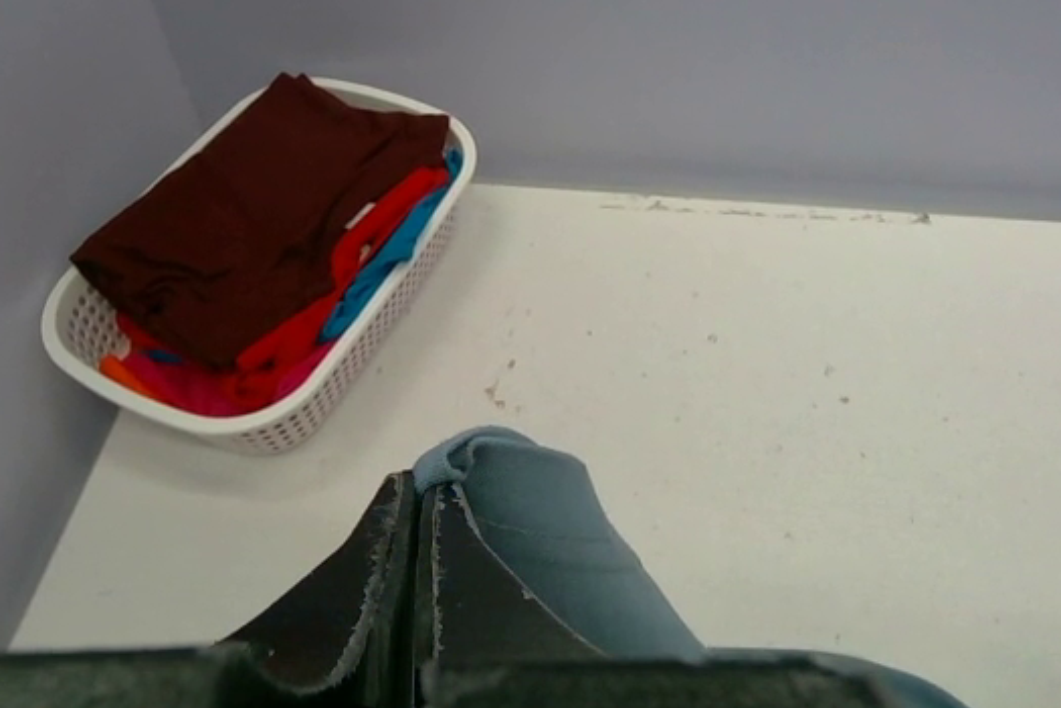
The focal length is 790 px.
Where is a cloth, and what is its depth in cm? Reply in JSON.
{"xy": [217, 257], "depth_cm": 61.5}
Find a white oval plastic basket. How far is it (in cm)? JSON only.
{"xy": [81, 330], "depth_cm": 60.6}
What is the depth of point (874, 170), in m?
0.705
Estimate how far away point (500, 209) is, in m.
0.738
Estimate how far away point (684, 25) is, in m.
0.625
